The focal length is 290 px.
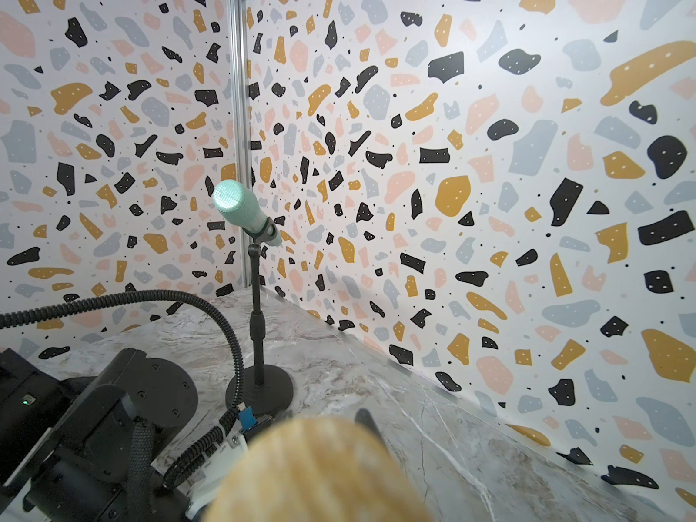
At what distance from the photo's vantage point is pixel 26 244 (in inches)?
20.32

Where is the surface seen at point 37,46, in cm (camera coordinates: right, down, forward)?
(-55.6, -35.8, 47.4)

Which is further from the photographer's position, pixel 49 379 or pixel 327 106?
pixel 327 106

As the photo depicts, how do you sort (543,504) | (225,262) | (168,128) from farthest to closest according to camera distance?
1. (225,262)
2. (168,128)
3. (543,504)

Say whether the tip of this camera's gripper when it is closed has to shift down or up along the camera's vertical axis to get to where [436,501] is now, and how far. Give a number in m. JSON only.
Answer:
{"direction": "down", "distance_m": 0.233}

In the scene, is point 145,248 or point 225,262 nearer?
point 145,248

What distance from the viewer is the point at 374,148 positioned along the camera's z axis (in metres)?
0.581

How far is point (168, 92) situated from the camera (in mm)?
644

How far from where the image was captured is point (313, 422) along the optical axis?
9.3 centimetres

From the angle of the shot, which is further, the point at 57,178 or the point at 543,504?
the point at 57,178

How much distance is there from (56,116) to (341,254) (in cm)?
61.8

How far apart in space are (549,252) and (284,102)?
611mm

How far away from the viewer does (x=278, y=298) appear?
0.845 metres

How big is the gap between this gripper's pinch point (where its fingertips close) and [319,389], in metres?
0.470

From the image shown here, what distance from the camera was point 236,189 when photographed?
318mm

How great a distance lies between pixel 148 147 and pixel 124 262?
25.9 centimetres

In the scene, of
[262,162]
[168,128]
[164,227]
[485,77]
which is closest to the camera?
[485,77]

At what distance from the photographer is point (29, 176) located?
1.640ft

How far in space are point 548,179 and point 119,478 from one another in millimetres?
555

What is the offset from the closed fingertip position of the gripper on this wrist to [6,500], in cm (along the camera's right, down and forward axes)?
(-20.5, 8.9, 7.0)

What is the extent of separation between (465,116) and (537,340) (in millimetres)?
345

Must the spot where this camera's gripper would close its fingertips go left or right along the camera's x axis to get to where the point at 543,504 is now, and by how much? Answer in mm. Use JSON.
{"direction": "right", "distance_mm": 254}

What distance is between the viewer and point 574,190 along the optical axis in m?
0.418

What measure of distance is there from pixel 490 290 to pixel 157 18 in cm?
84.3

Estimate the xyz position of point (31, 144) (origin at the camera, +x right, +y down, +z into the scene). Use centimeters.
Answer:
(-59.0, -20.2, 49.3)

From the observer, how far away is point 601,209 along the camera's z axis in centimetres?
40.6

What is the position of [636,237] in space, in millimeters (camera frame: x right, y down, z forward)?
(352, -27, 392)
